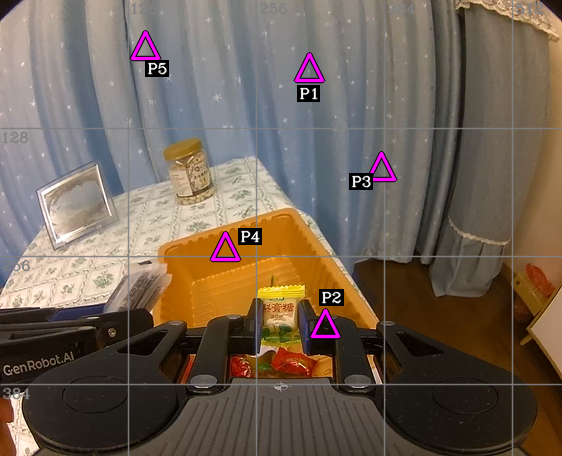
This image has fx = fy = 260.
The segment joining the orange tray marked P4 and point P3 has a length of 97.2 cm.
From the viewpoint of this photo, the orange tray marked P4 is 38.8 cm away.
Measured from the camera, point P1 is 75.8 cm away.
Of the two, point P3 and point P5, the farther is point P3.
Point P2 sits 9.9 cm from the camera.
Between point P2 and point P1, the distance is 92.2 cm.
